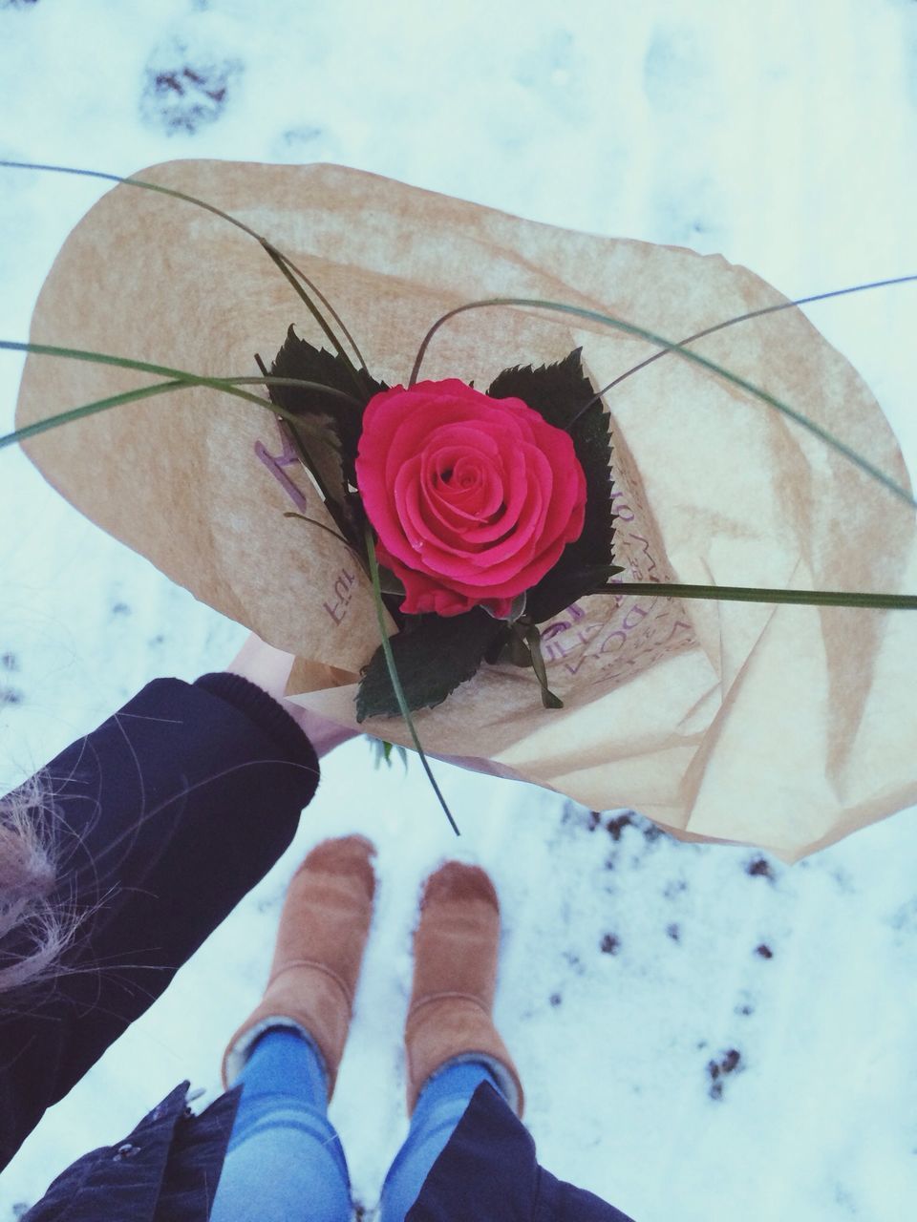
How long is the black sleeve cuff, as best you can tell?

About 91 mm

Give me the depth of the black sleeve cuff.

About 839 mm

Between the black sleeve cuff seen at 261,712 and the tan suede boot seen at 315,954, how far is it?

About 310 mm

